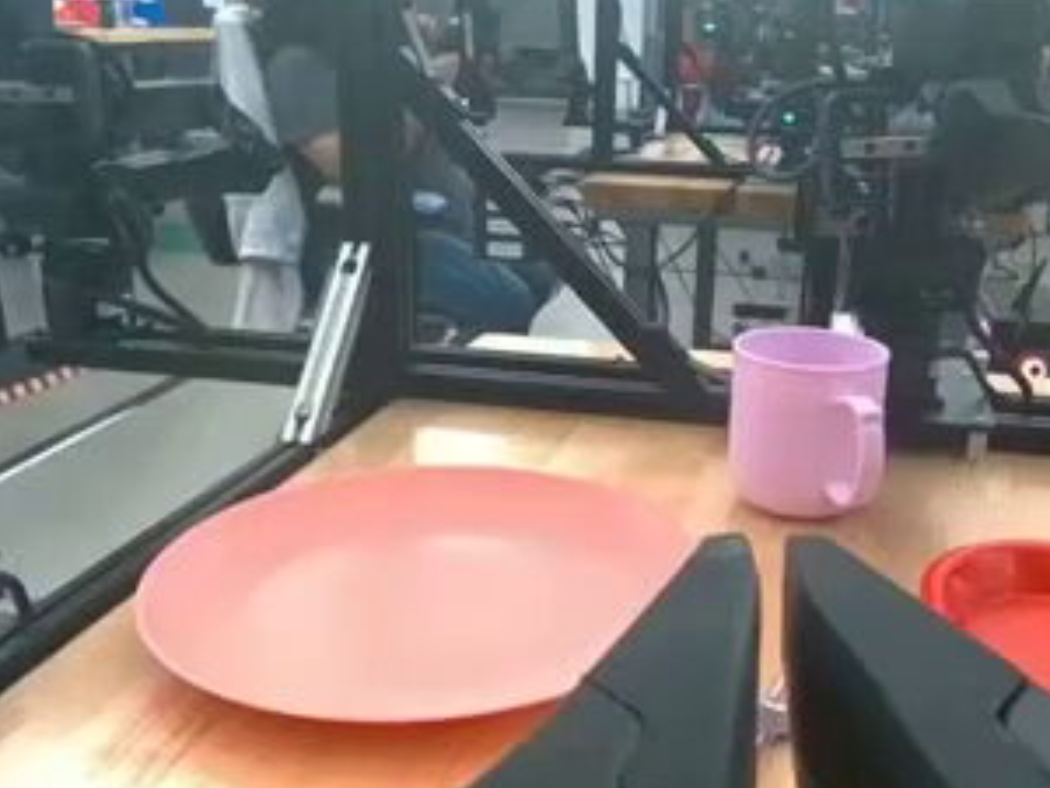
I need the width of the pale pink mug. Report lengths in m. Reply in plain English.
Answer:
The width of the pale pink mug is 0.081 meters.
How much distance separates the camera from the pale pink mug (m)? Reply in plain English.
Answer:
In camera coordinates, the pale pink mug has a depth of 0.605 meters.
